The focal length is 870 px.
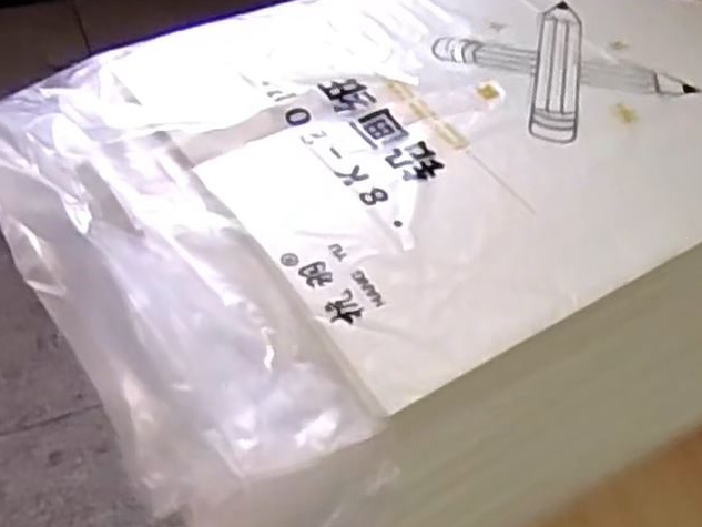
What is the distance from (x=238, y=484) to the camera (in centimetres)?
31.0

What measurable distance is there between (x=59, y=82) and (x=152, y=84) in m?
0.046

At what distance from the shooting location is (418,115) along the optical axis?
42.6 cm

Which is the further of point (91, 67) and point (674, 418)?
point (674, 418)

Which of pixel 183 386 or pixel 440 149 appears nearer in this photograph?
pixel 183 386

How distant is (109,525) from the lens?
143.7 cm

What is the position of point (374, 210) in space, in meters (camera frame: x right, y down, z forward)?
(0.011, -0.023, 0.381)

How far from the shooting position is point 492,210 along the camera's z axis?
1.238 ft

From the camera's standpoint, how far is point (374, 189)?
0.390 meters

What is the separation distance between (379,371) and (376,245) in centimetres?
6.3

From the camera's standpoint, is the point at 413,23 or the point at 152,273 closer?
the point at 152,273

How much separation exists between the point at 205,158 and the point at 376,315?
4.57 inches

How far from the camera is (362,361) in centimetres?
33.0

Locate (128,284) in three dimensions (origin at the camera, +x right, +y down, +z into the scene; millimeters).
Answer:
(-79, 8, 325)

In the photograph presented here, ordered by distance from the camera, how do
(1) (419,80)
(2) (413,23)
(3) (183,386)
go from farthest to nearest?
1. (2) (413,23)
2. (1) (419,80)
3. (3) (183,386)

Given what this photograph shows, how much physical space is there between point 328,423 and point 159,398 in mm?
59

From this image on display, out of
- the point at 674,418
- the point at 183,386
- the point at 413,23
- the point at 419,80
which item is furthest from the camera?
the point at 674,418

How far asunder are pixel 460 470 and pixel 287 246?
0.459 ft

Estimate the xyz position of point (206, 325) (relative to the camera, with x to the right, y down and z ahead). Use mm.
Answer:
(-52, 23, 326)

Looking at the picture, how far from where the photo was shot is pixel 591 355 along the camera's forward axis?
0.409m

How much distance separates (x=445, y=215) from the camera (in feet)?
1.243

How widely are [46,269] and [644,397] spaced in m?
0.325

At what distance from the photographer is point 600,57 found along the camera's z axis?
469 mm
